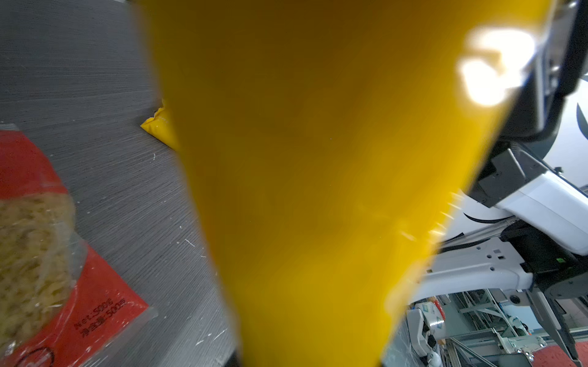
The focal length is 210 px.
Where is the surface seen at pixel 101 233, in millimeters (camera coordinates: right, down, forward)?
(-220, 59, 227)

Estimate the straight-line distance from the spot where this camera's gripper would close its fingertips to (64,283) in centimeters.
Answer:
21.3

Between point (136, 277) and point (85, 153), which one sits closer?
point (136, 277)

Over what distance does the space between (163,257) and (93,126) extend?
0.616ft

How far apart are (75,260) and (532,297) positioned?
0.58m

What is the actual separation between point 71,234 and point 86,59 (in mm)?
275

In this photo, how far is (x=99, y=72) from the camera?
0.32 metres

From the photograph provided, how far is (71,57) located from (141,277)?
31.2 centimetres

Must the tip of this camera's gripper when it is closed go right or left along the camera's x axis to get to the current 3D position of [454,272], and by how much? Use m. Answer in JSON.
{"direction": "right", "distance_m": 0.258}

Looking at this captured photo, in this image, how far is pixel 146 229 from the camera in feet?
0.86

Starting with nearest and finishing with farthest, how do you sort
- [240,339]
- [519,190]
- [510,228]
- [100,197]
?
[240,339]
[519,190]
[100,197]
[510,228]

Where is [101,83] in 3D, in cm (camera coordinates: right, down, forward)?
(-30.0, -13.1, 31.0)

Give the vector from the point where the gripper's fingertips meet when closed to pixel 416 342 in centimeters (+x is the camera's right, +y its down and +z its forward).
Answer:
(35.5, 42.0, 52.6)

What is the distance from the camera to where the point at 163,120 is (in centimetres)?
32.9

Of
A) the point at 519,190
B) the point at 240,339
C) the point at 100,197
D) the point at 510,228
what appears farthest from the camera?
the point at 510,228

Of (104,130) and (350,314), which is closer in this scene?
(350,314)

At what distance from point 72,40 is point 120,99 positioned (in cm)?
10.1

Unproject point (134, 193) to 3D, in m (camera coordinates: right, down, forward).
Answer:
(-0.218, 0.021, 0.270)

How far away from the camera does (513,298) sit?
13.41 inches

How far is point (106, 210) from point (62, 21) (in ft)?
0.98

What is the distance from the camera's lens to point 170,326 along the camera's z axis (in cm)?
23.3

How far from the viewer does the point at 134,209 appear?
26.2 cm

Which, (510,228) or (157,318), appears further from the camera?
(510,228)

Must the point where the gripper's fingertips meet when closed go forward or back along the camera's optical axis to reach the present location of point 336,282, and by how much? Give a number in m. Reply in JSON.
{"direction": "back", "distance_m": 0.021}

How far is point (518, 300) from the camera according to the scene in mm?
336

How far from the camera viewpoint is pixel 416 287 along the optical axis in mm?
370

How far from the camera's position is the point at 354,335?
0.204 feet
